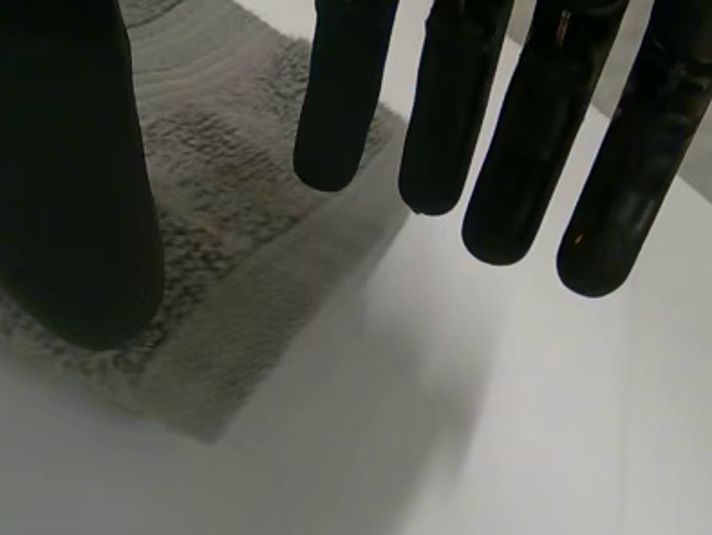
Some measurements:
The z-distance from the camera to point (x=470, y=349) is 0.219 m.
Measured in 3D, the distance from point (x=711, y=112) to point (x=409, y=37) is 0.293 m.
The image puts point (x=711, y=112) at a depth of 0.589 m.
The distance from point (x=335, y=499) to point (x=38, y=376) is 0.064 m.
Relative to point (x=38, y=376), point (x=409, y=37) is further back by 0.328 m.
